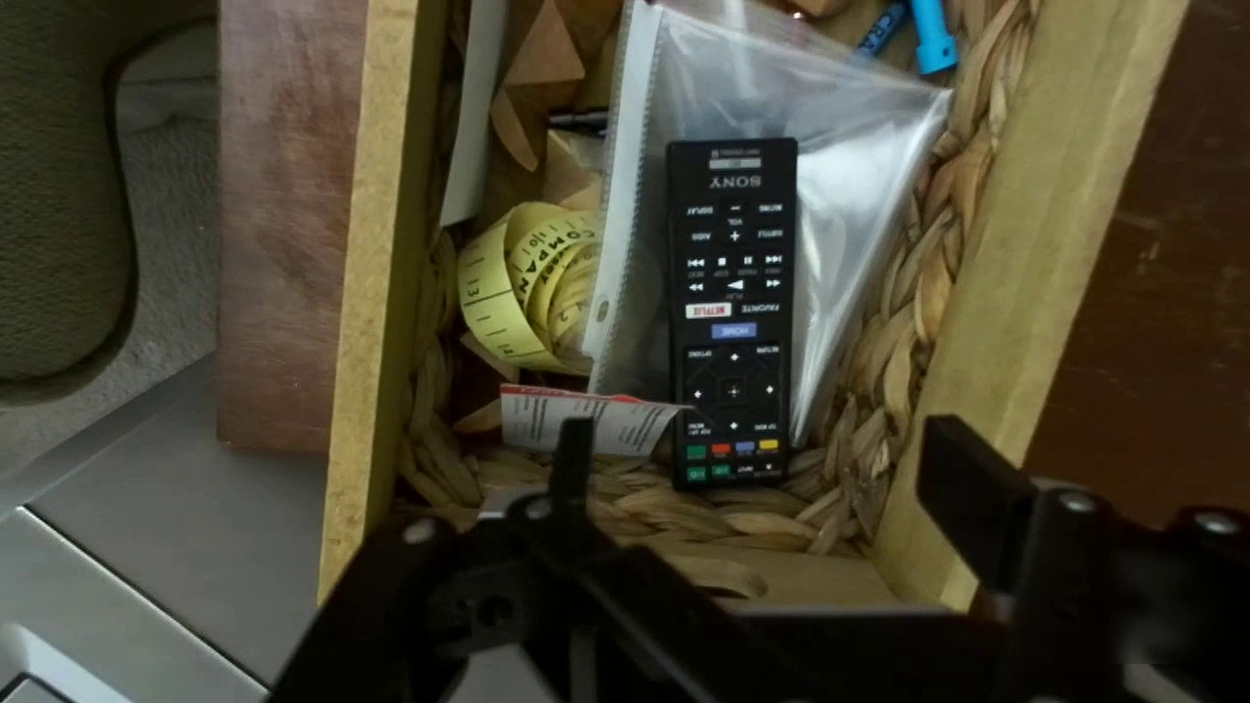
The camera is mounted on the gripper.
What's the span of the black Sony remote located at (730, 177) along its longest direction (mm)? 126 millimeters
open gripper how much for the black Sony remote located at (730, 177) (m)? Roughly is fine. 0.04 meters
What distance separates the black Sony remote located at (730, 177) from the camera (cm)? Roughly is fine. 24 centimeters
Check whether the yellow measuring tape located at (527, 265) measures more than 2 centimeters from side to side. yep
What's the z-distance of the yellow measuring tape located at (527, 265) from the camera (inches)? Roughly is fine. 9 inches
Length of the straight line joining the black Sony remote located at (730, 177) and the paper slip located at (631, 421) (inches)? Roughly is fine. 4 inches
